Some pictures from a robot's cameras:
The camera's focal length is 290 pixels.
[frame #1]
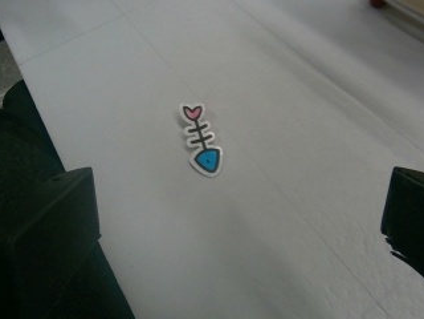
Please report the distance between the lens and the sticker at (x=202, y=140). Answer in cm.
20.1 cm

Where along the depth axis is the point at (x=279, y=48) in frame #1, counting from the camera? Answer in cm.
23.9 cm

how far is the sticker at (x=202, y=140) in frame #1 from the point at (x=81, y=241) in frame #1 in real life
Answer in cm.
13.2 cm

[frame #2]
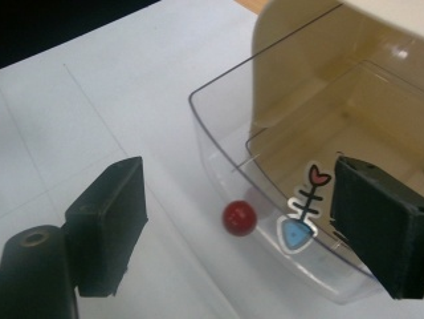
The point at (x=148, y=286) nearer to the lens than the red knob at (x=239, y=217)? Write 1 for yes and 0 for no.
0

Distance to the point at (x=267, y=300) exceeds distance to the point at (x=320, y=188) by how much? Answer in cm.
7.1 cm

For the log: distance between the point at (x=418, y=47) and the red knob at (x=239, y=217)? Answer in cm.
21.3 cm

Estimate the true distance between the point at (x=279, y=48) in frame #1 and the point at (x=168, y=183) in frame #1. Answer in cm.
14.5 cm

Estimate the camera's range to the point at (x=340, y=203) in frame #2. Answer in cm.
10.2 cm

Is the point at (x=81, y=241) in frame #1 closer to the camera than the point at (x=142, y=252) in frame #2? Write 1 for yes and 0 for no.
1

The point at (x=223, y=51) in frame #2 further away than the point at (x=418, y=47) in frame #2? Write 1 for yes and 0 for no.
1

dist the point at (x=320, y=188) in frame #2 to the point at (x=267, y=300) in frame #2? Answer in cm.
12.4 cm

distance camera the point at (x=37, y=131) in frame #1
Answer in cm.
24.2 cm

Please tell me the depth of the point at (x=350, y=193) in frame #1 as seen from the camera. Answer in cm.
17.6 cm

